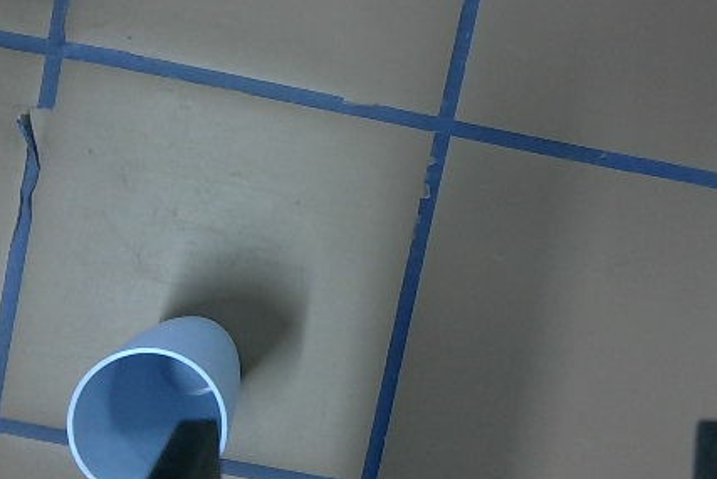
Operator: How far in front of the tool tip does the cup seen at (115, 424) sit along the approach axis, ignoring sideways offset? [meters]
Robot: 0.245 m
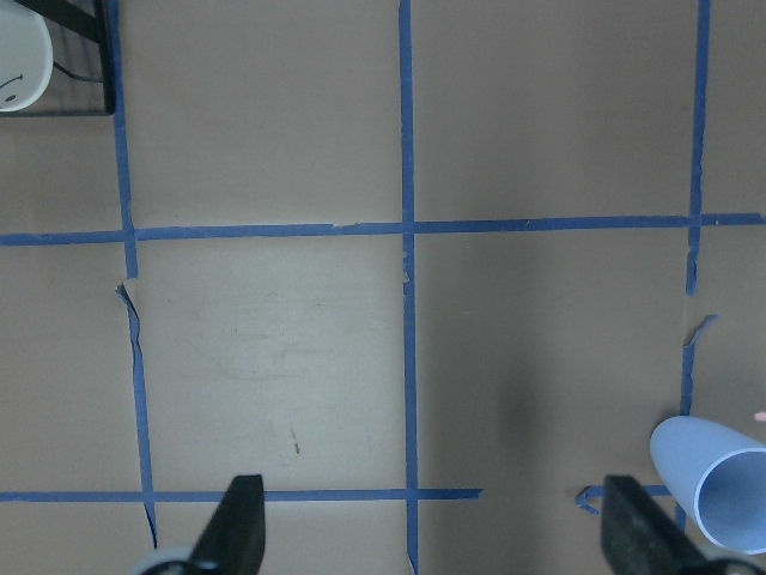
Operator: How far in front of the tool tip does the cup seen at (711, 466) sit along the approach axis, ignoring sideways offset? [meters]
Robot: 0.217 m
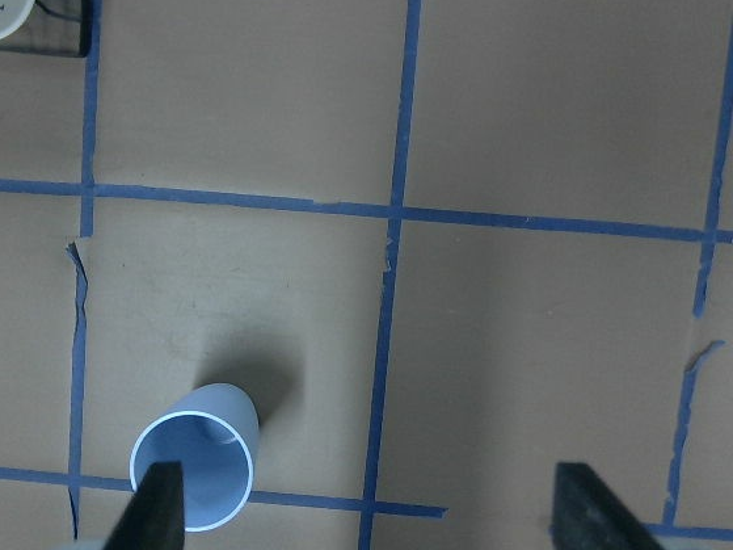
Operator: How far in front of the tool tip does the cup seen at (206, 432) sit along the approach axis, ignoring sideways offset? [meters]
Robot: 0.312 m
